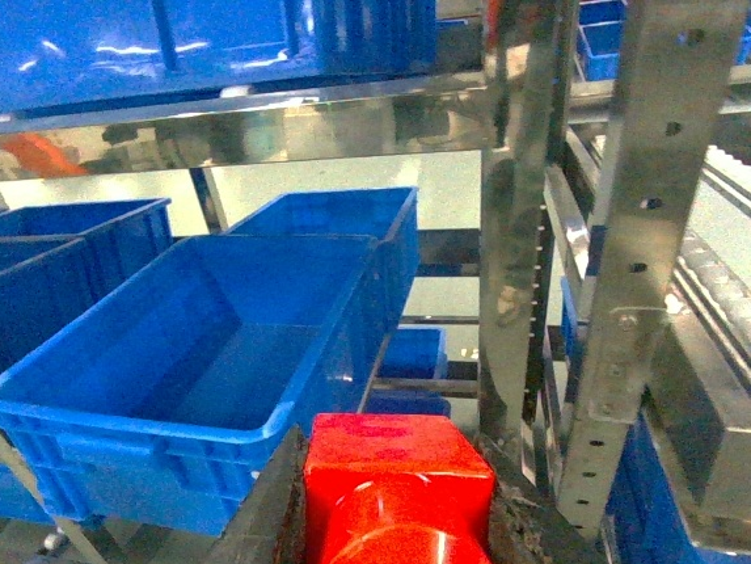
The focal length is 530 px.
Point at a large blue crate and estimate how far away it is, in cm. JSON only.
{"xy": [245, 318], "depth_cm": 90.9}
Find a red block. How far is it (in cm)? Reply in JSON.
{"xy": [400, 485], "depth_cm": 8.2}
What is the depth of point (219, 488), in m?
0.48
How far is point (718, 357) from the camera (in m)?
0.43
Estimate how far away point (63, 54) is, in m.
0.43
